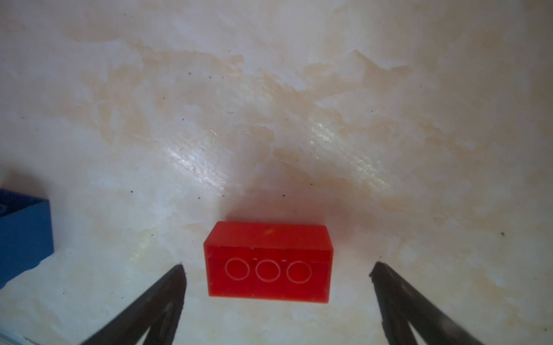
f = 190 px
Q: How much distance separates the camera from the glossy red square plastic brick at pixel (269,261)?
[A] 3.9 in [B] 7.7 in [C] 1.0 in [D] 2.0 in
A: A
